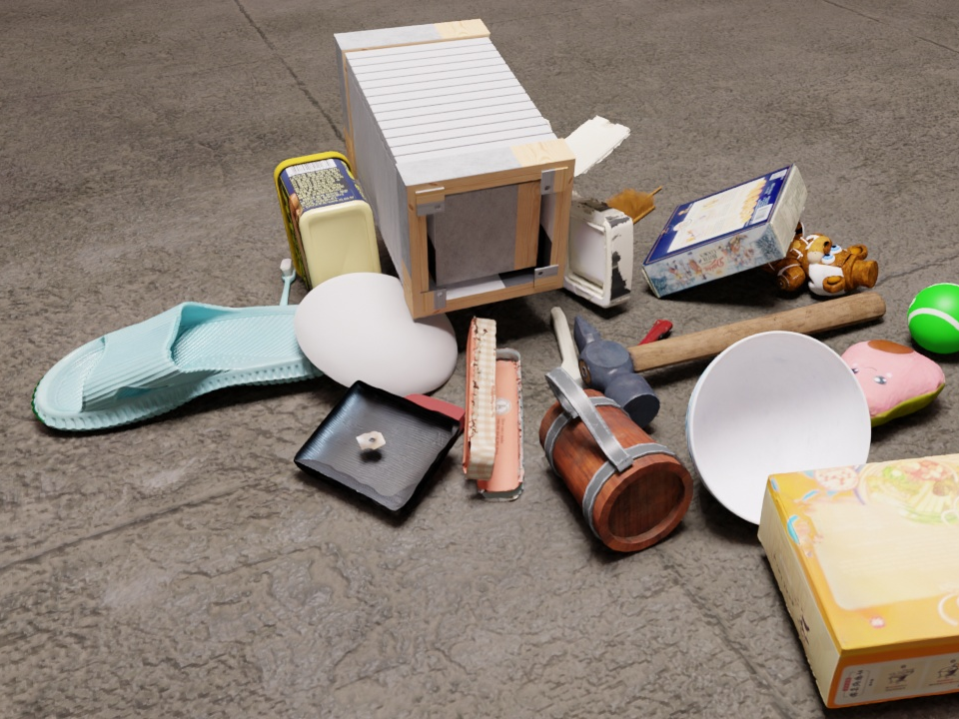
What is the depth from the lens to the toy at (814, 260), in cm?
93.3
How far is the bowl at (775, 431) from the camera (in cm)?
70.5
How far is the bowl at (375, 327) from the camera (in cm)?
82.4
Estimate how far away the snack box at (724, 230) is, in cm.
94.5
